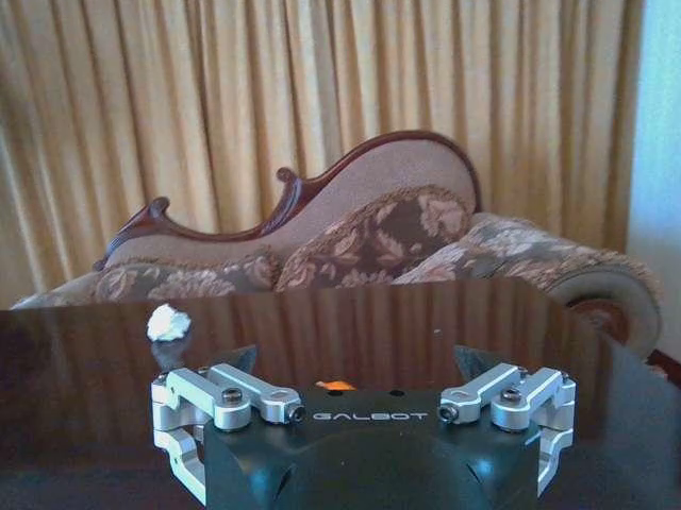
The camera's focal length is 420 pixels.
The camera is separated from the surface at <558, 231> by 222.4 centimeters.
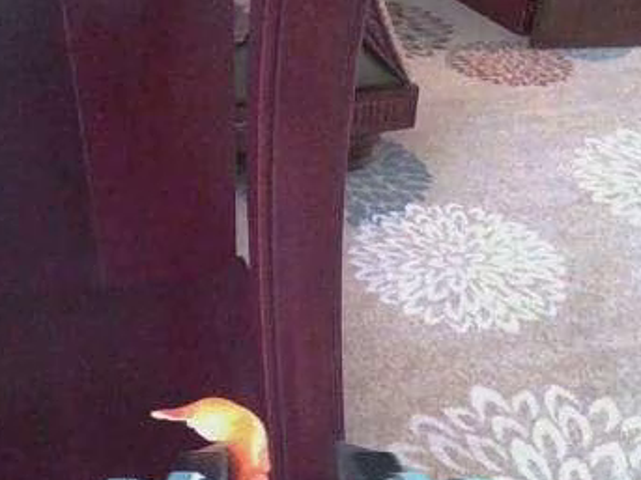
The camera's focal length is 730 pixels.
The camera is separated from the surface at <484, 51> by 192.7 centimeters.
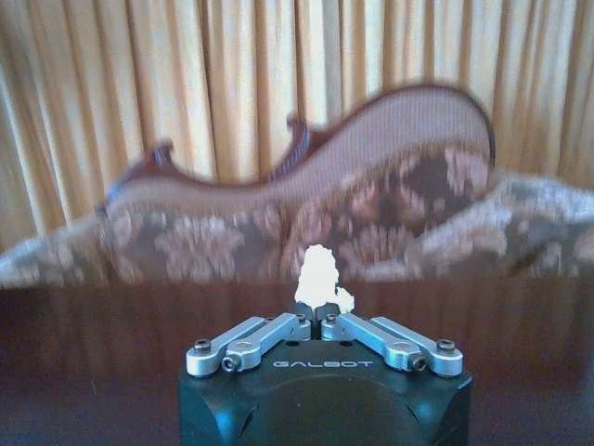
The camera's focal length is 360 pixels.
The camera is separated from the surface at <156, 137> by 204.3 centimeters.
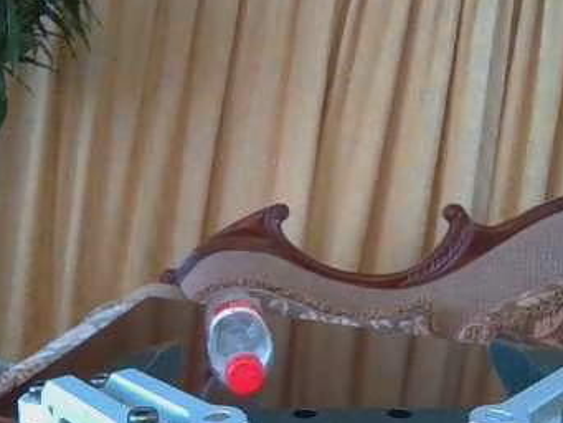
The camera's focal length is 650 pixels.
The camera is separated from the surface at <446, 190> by 254.7 centimeters.
